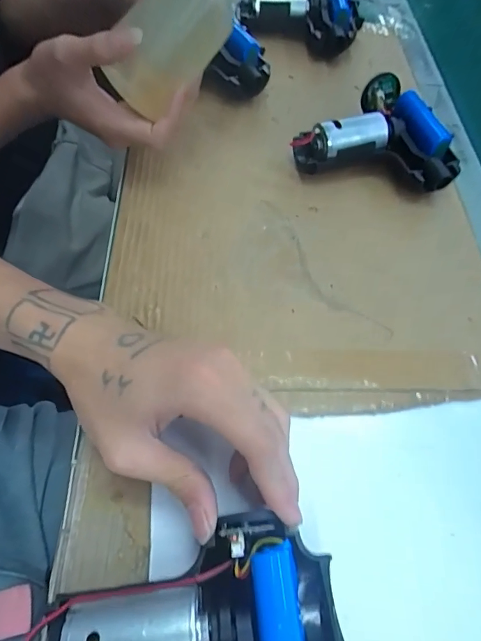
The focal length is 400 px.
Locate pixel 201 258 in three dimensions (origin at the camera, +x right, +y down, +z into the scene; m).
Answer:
(-0.030, -0.048, 0.311)

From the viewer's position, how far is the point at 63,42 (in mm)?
281

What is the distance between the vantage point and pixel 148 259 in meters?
0.31

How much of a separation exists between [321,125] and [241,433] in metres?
0.28

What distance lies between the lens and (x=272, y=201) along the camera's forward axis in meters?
0.35

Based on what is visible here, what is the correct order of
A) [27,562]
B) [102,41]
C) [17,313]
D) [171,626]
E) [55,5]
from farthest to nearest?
[55,5]
[27,562]
[102,41]
[17,313]
[171,626]

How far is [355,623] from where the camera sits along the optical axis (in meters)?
0.21

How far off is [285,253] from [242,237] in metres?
0.04

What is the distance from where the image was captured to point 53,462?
379 millimetres

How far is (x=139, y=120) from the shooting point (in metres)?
0.31

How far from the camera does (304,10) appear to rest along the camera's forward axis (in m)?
0.47

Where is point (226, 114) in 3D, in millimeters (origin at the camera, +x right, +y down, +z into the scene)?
(-14, -206, 404)

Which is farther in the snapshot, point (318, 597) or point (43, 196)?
point (43, 196)

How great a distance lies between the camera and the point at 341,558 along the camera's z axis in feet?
0.75

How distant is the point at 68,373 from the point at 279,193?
236 mm

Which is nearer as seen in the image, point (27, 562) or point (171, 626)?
point (171, 626)

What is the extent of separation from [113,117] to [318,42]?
283mm

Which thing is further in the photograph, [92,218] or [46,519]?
[92,218]

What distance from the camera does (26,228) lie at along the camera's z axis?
0.53 metres

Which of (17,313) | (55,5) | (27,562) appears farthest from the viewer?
(55,5)

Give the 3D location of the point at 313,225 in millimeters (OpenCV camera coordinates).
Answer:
(61, -80, 340)

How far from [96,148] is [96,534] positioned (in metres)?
0.56

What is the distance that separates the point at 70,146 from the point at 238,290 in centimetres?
44.1
